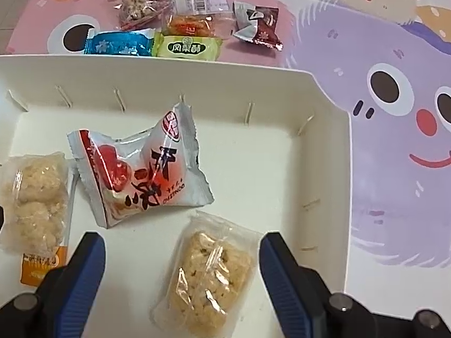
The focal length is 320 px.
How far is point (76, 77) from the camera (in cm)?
26.4
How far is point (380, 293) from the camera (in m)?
0.24
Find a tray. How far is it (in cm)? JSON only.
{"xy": [275, 142], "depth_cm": 28.8}
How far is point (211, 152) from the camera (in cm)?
28.9
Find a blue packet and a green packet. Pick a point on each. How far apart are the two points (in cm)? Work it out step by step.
Blue packet: at (134, 42), depth ≈ 31.3 cm
Green packet: at (167, 45), depth ≈ 31.3 cm
Offset across the image ≈ 3.4 cm
Depth offset = 31.3 − 31.3 = 0.0 cm
Total distance = √(offset across the image² + depth offset²) = √(3.4² + 0.0²) = 3.4 cm
